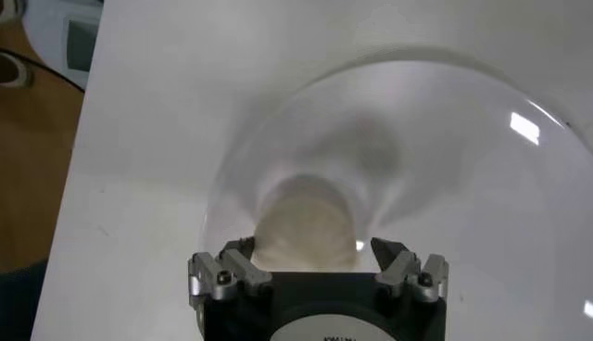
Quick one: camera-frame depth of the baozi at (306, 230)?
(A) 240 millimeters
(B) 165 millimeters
(A)
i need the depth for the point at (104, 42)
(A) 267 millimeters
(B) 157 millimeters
(A)
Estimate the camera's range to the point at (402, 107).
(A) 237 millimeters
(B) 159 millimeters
(A)
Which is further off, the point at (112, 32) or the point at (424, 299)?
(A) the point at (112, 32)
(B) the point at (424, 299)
(A)
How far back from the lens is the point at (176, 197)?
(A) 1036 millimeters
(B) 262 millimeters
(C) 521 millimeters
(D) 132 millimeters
(B)
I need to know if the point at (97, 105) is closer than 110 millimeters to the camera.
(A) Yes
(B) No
(B)
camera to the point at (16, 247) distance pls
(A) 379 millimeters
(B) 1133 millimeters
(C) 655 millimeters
(B)
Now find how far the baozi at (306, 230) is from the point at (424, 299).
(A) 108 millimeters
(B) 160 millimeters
(A)
